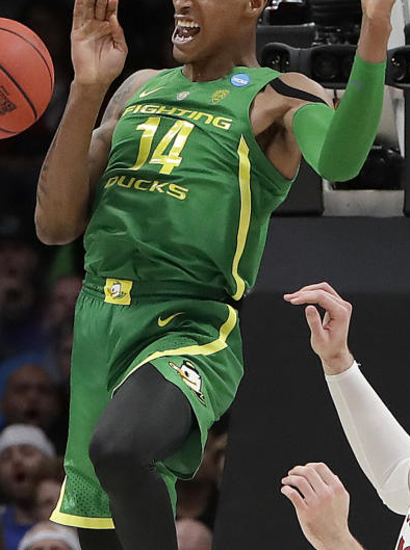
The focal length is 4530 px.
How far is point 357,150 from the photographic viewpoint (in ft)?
36.3

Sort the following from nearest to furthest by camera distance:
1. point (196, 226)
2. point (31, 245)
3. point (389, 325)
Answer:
point (196, 226) < point (389, 325) < point (31, 245)

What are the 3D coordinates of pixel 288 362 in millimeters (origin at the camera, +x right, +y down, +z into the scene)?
(265, 277, 14360)

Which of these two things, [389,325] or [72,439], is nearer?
[72,439]

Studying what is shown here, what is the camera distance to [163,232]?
11.8 m

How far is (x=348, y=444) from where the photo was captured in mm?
14220

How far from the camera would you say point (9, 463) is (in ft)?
70.8

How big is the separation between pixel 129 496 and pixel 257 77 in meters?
1.44

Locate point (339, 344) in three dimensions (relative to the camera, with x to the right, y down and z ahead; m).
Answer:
(0.35, 0.18, 11.92)

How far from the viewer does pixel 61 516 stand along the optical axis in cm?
1174

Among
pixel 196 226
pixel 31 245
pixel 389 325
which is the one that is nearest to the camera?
pixel 196 226

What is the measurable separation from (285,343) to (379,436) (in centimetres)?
251

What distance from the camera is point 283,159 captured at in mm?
12018

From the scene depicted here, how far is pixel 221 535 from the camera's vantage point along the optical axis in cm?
1416

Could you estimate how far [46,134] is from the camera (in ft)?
90.5

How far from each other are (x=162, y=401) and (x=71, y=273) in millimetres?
13438

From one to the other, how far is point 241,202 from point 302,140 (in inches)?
16.7

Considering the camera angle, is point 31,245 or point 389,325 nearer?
point 389,325

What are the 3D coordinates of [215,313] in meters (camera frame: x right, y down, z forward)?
(0.03, 0.10, 11.91)

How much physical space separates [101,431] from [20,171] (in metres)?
15.4

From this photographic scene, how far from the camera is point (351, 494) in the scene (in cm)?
1411

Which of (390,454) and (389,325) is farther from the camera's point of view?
(389,325)

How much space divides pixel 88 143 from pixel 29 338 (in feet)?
41.1
